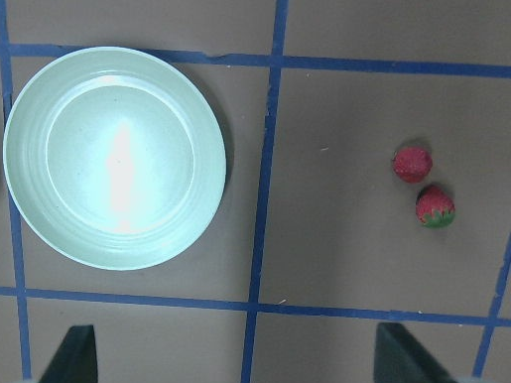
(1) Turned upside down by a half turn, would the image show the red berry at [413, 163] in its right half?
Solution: no
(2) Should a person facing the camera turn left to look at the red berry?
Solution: yes
